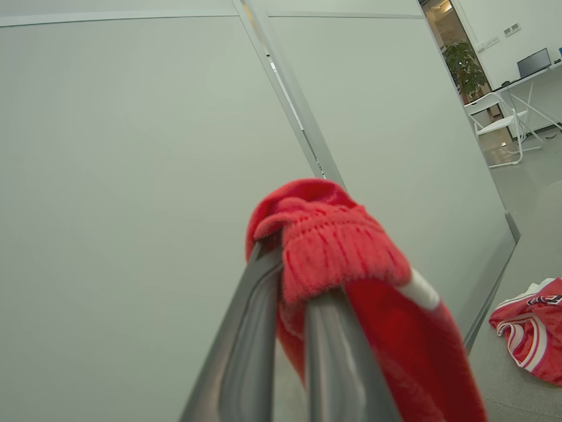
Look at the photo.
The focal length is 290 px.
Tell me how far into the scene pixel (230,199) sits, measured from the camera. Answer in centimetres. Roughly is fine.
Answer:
approximately 59 cm
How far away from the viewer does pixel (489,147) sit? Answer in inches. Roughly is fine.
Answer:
approximately 135 in
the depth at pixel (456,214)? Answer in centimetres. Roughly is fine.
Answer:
approximately 107 cm
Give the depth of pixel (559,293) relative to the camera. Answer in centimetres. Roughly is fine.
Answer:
approximately 43 cm
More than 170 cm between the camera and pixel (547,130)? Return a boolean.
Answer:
true
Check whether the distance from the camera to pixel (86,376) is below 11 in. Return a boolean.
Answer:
false
